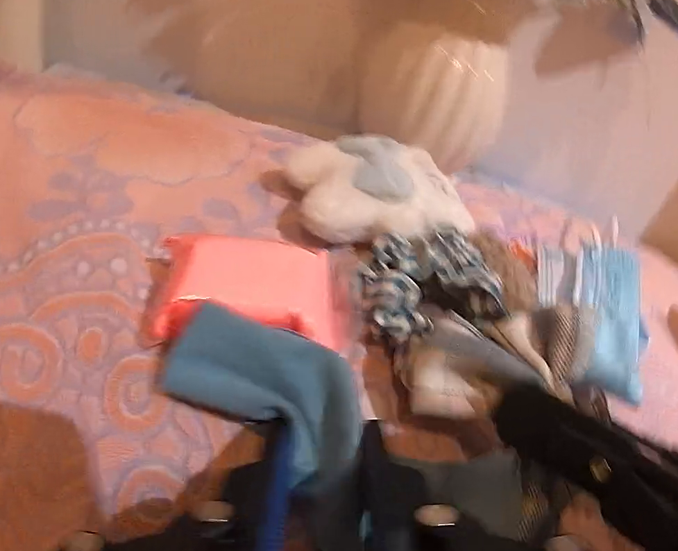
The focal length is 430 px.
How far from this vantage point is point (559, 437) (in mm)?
96

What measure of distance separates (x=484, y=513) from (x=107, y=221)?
0.578 ft

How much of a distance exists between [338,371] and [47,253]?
4.70 inches

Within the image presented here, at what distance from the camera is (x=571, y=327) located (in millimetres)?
124

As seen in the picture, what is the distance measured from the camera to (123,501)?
0.09 metres

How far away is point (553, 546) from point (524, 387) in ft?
0.18

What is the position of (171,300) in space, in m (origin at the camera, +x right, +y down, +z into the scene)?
(-0.050, 0.007, 0.121)

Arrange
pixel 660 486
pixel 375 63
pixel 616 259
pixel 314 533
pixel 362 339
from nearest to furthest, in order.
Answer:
1. pixel 660 486
2. pixel 314 533
3. pixel 362 339
4. pixel 616 259
5. pixel 375 63

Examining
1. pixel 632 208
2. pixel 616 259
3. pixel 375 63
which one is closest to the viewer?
pixel 616 259

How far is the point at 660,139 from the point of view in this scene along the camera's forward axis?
318 mm

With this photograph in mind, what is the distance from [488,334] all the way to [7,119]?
0.26 m

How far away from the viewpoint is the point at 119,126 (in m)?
0.21

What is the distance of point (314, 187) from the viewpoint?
0.638 feet

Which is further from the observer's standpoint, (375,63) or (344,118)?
(344,118)

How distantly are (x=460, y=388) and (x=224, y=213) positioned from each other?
0.418 ft

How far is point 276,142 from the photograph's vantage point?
24.5 cm

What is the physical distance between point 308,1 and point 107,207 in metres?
0.22

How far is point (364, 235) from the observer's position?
7.30 inches

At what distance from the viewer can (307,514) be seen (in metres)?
0.10

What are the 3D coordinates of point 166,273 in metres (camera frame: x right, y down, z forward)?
(-0.065, -0.002, 0.152)

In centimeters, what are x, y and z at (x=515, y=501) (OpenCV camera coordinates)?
(5.2, 6.4, 10.4)

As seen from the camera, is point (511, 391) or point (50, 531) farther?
point (511, 391)

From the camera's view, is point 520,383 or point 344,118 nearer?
point 520,383
